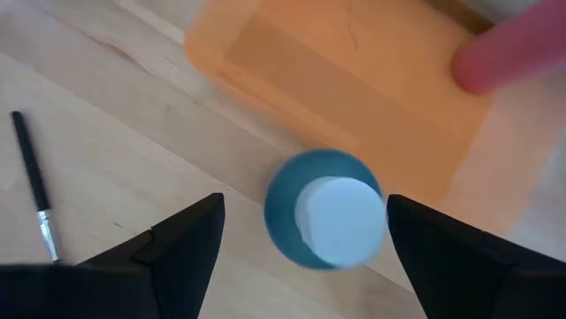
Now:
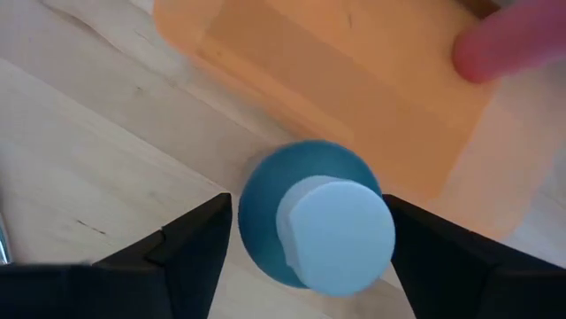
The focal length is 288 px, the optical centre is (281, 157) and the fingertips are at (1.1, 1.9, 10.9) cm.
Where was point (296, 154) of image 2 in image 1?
[307, 160]
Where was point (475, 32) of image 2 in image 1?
[471, 47]
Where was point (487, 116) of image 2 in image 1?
[488, 125]
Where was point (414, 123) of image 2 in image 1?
[417, 133]
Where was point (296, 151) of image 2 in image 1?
[307, 158]
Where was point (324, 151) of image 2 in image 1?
[331, 157]
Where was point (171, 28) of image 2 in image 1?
[196, 54]
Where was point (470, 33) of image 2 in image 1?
[468, 48]
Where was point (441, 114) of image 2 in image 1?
[443, 124]
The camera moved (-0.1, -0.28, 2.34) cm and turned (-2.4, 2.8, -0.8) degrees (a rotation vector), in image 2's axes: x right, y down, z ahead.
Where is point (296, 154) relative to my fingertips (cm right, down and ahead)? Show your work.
Match in image 1: (307, 160)
Lens distortion: small
Corrected for the turn = (307, 160) rotated by (2.4, -2.8, 0.8) degrees = (293, 148)
Disparity in y = 148 - 154 = -6 px, too small to triangulate
Estimated depth ≈ 11.0 cm
Right of the camera = (x - centre x) × depth / focal length = (296 - 281) × 11.0 / 288 = 0.6 cm
Down from the camera = (y - centre y) × depth / focal length = (154 - 157) × 11.0 / 288 = -0.1 cm
Offset = (right, down, depth) - fingertips = (0.6, -0.1, 11.0) - (1.1, 1.9, 10.9) = (-0.5, -2.0, 0.1) cm
Would the fingertips close on that exact spot? maybe
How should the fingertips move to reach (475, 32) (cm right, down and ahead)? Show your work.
Match in image 1: (471, 47)
Lens distortion: small
Corrected for the turn = (471, 47) rotated by (2.4, -2.8, 0.8) degrees = (456, 39)
Disparity in x = 456 - 475 = -19 px
Pixels from centre = 456 - 281 = 175 px
Depth = (focal length × move right - pixels from centre × move ahead) / disparity = (288 × (-0.1) - 175 × 2.34) / (-19) = (-28.8 - 409.5) / (-19) = -438.3 / (-19) = 23.1 cm
Right of the camera ≈ 15.7 cm
Down from the camera ≈ -10.1 cm
Offset = (right, down, depth) - fingertips = (15.7, -10.1, 23.1) - (1.1, 1.9, 10.9) = (14.6, -12.0, 12.2) cm
Would the fingertips close on that exact spot? no
